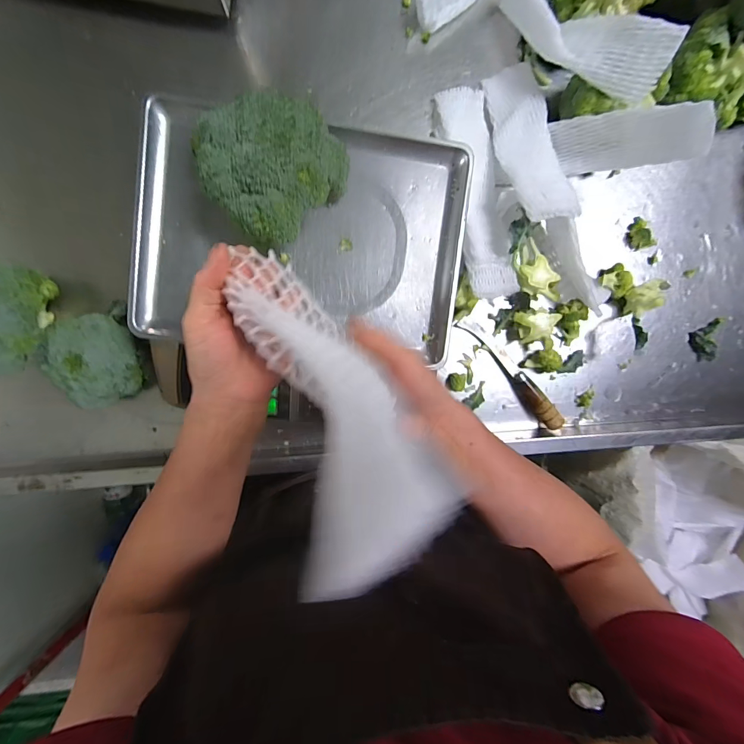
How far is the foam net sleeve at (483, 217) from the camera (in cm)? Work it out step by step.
Edges: (454, 88), (491, 298)
Actual size ≈ 28.1 cm
Size in pixels = sqrt((491 - 454)^2 + (298 - 88)^2) = 213 px
Focal length ≈ 370 px
Depth = focal length * actual size / size in pixels = 370 * 28.1 / 213 = 48.8 cm
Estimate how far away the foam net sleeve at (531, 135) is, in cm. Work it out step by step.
Edges: (501, 71), (550, 219)
Actual size ≈ 19.5 cm
Size in pixels = sqrt((550 - 501)^2 + (219 - 71)^2) = 156 px
Depth = focal length * actual size / size in pixels = 370 * 19.5 / 156 = 46.2 cm
